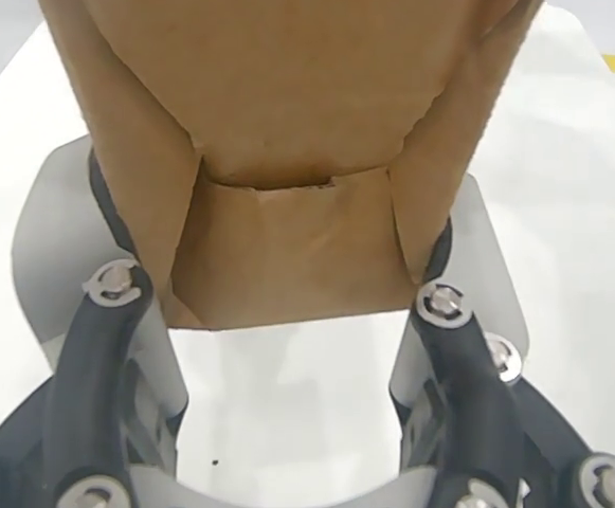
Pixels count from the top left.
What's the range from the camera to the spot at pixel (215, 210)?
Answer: Roughly 9.6 centimeters.
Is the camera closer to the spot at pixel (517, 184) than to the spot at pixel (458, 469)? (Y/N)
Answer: N.
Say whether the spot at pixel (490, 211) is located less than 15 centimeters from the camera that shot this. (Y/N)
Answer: N.
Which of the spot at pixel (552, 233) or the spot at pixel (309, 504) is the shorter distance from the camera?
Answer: The spot at pixel (309, 504) is nearer.
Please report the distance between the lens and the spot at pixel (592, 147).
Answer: Looks like 43.1 centimeters.
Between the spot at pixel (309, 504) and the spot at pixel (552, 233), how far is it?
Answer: Just about 24.9 centimeters.
